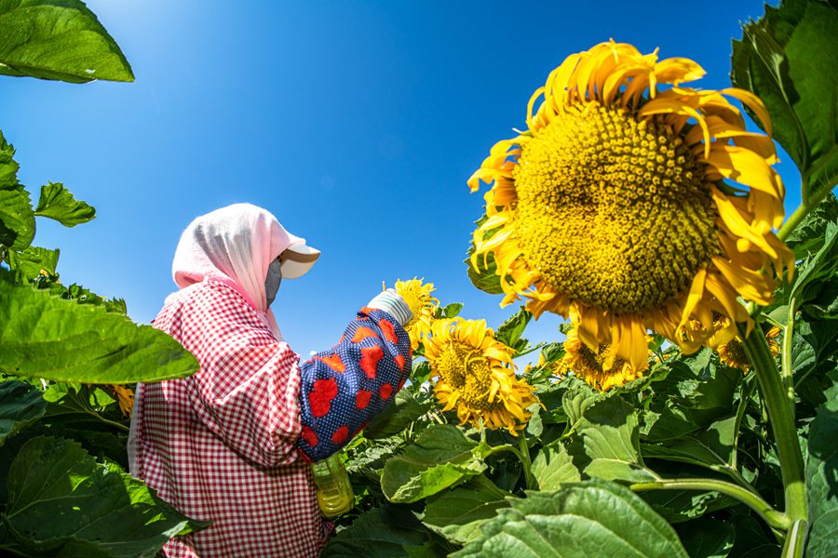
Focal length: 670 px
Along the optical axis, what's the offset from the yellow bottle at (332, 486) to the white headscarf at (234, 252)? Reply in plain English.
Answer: Relative to the camera, the white headscarf at (234, 252) is deeper than the yellow bottle at (332, 486) by 0.181 meters.
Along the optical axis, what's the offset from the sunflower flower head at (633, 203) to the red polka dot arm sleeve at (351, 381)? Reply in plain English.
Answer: Relative to the camera, the red polka dot arm sleeve at (351, 381) is deeper than the sunflower flower head at (633, 203) by 0.444 meters.
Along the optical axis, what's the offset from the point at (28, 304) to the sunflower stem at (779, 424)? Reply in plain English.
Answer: Relative to the camera, the sunflower stem at (779, 424) is deeper than the point at (28, 304) by 0.167 meters.
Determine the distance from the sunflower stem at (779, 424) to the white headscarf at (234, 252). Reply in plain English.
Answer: Measured point to point, the sunflower stem at (779, 424) and the white headscarf at (234, 252) are 1.034 meters apart.
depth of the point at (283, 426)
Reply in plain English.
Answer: In camera coordinates, the point at (283, 426) has a depth of 1.029 meters.
